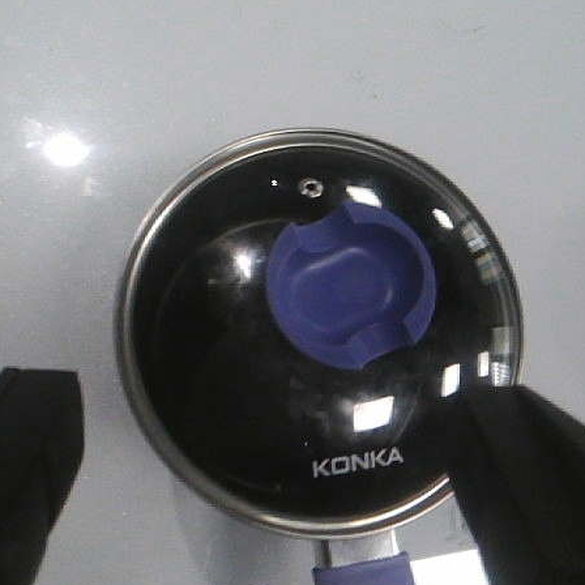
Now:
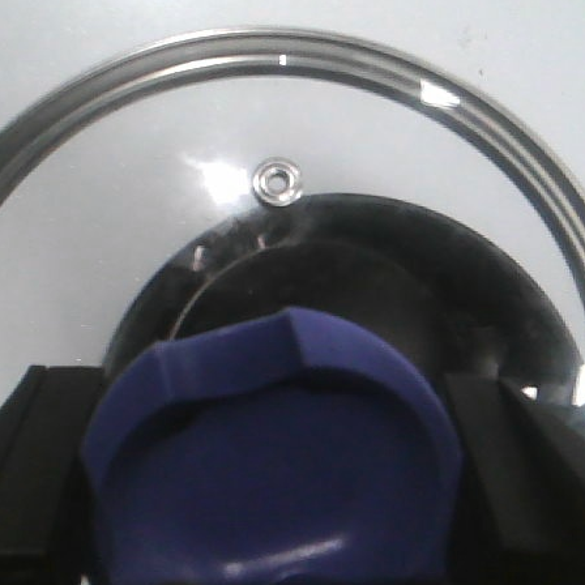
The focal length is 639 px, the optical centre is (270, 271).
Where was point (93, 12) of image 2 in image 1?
[68, 70]
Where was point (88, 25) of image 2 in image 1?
[64, 79]
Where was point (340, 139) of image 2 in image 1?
hidden
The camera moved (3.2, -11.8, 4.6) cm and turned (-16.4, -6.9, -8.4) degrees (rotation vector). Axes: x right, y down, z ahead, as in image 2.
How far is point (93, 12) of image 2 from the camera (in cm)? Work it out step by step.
Same point in image 1: (68, 70)
Lens distortion: small
With the camera's turn undone = (68, 70) rotated by (16.4, 6.9, 8.4) degrees = (176, -174)
Parallax in y = -174 − 12 = -186 px
Pixels from centre = -174 − 271 = -445 px
Depth = (focal length × move down − pixels from centre × move ahead) / parallax = (639 × (-11.8) − (-445) × 4.6) / (-186) = (-7540.2 − (-2047)) / (-186) = -5493.2 / (-186) = 29.5 cm
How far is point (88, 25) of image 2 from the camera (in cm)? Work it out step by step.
Same point in image 1: (64, 79)
Lens distortion: small
With the camera's turn undone = (64, 79) rotated by (16.4, 6.9, 8.4) degrees = (170, -163)
Parallax in y = -163 − 25 = -188 px
Pixels from centre = -163 − 271 = -434 px
Depth = (focal length × move down − pixels from centre × move ahead) / parallax = (639 × (-11.8) − (-434) × 4.6) / (-188) = (-7540.2 − (-1996.4)) / (-188) = -5543.8 / (-188) = 29.5 cm
